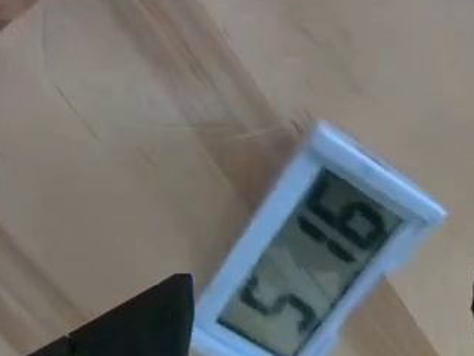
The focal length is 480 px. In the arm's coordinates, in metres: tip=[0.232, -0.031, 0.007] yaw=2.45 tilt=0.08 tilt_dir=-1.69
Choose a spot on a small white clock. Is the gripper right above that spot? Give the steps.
Small white clock: pixel (313, 262)
Spot straight below the gripper: (343, 278)
Gap right in the picture ≈ -0.007 m
Gap up in the picture ≈ 0.004 m
Picture right, in the arm's axes = (cos(yaw), sin(yaw)) = (cos(2.45), sin(2.45)) = (-0.770, 0.638)
Picture up, in the arm's axes = (-sin(yaw), cos(yaw)) = (-0.638, -0.770)
Move = gap right × picture right + gap up × picture up = -0.007 × (-0.770, 0.638) + 0.004 × (-0.638, -0.770) = (0.003, -0.008) m
New position = tip + move = (0.232, -0.031) + (0.003, -0.008) = (0.235, -0.039) m
Length of the move = √(0.003² + (-0.008)²) = 0.009 m
Lined up (within 0.02 m)? 0.009 < 0.02, so yes
